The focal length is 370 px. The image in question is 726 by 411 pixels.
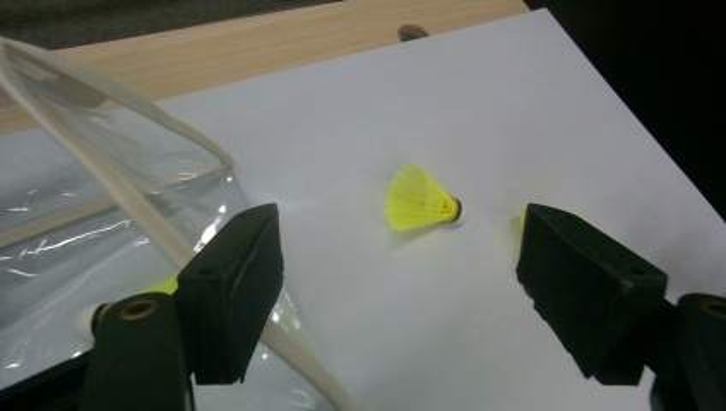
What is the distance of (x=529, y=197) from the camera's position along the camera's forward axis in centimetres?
43.3

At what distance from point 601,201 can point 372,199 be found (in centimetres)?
30.3

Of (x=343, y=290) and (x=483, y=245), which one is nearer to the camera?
(x=343, y=290)

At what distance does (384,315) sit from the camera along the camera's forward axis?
33.2 centimetres

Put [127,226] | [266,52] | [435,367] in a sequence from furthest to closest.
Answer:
[266,52]
[435,367]
[127,226]

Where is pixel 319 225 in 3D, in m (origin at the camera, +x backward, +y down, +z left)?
(-0.349, 0.019, 0.040)

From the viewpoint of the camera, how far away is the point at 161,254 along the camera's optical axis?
30.4 centimetres

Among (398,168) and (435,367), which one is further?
(398,168)

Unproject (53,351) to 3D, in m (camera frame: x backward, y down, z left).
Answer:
(-0.260, 0.104, 0.218)

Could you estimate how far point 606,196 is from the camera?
467 mm

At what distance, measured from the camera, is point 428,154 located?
1.366ft

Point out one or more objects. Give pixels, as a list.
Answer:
- cream handle strap [139, 209]

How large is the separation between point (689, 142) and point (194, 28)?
2.449 ft

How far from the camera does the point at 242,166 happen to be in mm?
351

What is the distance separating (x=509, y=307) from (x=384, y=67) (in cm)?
30.5

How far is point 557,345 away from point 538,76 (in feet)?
1.189

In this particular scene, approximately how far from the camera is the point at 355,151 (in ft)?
1.286

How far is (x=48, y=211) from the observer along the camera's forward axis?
0.944 feet
